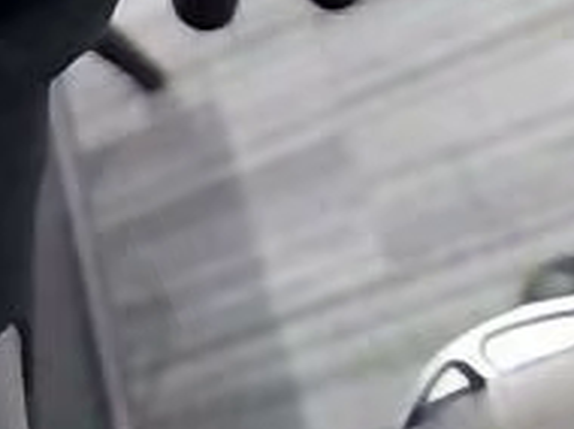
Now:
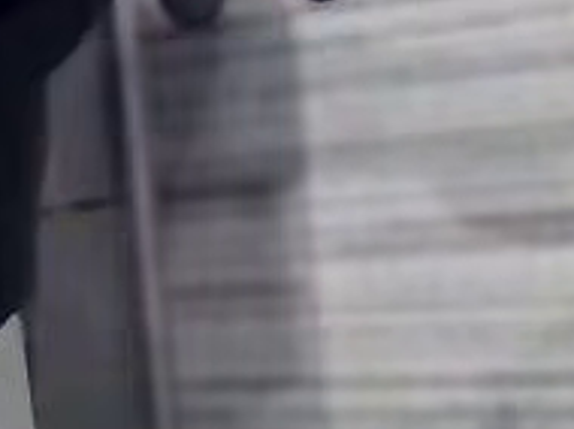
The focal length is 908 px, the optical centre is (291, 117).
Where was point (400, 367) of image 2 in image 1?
out of view
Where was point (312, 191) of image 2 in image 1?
out of view
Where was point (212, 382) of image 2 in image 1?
out of view
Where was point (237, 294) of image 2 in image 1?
out of view
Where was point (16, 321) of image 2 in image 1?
on the gripper
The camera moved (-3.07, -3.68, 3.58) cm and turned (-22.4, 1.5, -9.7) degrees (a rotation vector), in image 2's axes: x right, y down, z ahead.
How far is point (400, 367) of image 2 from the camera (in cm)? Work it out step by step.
Same point in image 1: out of view, so can't triangulate
Depth ~ 61.1 cm
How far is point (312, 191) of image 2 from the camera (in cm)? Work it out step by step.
Same point in image 1: out of view, so can't triangulate
Depth ~ 63.3 cm
